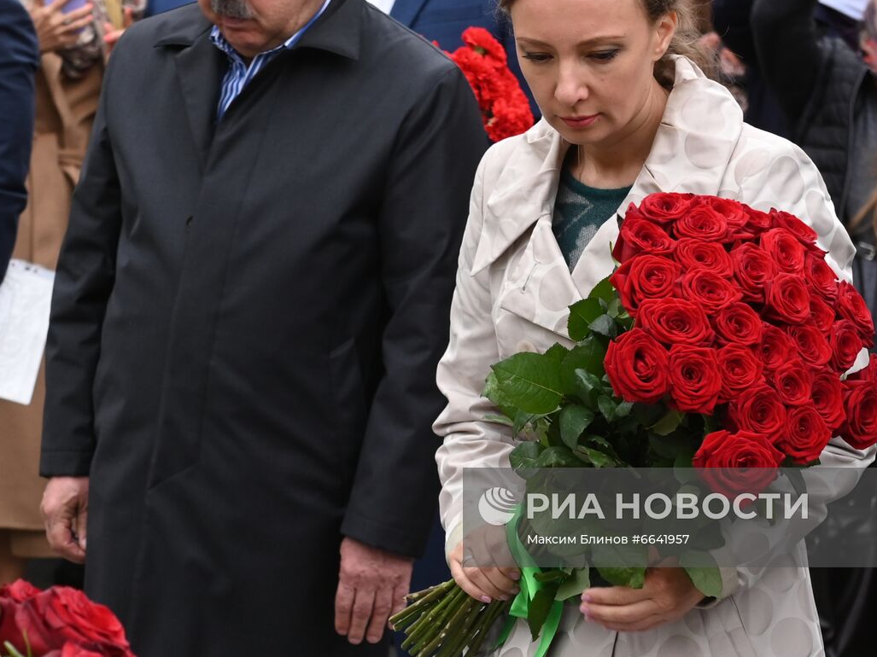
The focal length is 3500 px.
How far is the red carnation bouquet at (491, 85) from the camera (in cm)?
793.4
